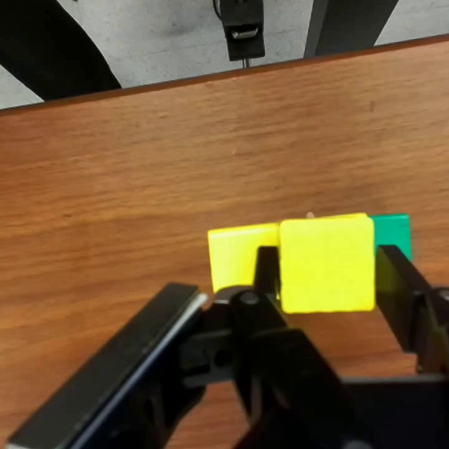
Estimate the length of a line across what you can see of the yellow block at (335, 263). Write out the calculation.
True size ≈ 3.1 cm
Edges: (280, 265), (374, 262)
Size in the image = √((374 − 280)² + (265 − 262)²) = 94 px
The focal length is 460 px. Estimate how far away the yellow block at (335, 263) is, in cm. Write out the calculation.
Distance from the camera = focal length × true size ÷ size in the image = 460 × 3.1 ÷ 94 = 15.2 cm
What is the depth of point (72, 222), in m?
0.234
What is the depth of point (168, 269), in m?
0.231
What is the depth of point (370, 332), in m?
0.115
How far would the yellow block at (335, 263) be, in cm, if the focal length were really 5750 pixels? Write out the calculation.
Distance from the camera = focal length × true size ÷ size in the image = 5750 × 3.1 ÷ 94 = 189.6 cm
